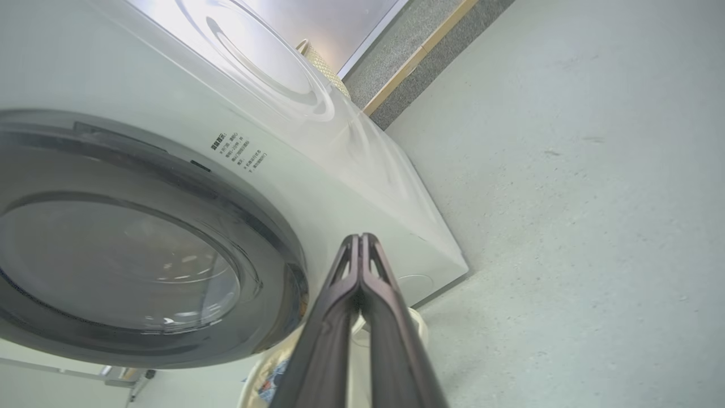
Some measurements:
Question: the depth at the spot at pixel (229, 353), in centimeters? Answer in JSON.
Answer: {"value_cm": 47.5}

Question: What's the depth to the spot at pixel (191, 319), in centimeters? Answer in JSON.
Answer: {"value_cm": 47.6}

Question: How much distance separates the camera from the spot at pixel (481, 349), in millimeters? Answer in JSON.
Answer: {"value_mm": 453}

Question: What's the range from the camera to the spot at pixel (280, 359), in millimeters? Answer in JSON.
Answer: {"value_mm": 532}

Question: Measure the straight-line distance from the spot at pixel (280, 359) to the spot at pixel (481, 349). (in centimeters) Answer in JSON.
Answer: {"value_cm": 36.6}

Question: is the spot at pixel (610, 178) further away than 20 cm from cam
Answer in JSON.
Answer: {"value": true}

